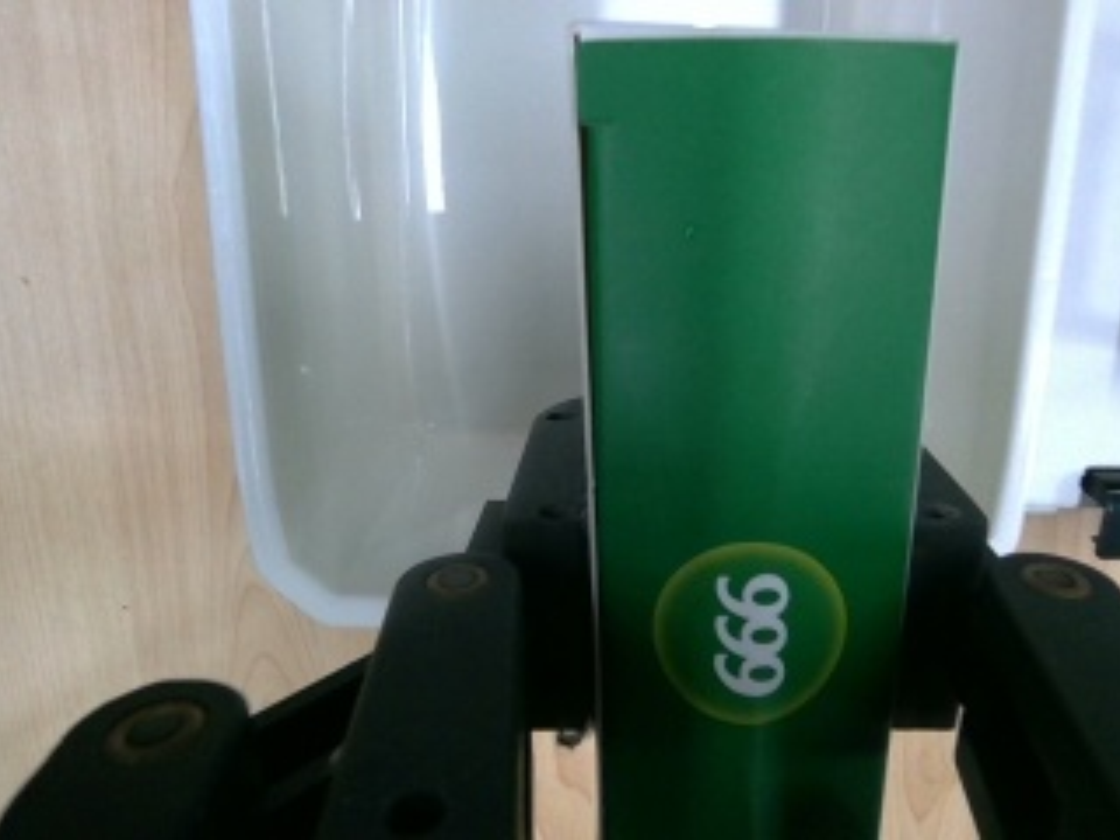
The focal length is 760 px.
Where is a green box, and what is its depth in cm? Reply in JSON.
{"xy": [761, 141], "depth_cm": 6.0}
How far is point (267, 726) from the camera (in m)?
0.065
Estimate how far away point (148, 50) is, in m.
0.246
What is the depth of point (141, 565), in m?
0.284
